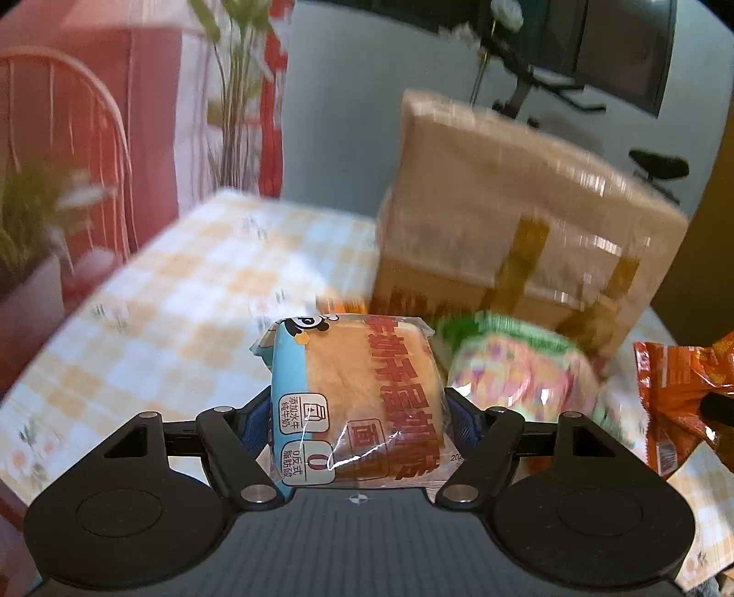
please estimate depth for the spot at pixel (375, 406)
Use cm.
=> The spot at pixel (375, 406) sits about 11.2 centimetres away.
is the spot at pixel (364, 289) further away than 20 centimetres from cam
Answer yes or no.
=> yes
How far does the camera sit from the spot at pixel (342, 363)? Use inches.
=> 4.9 inches or so.
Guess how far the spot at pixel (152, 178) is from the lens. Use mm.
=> The depth is 413 millimetres.
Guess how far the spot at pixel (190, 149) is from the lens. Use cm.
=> It's about 47.5 centimetres away.
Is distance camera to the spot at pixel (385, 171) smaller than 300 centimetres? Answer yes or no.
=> yes
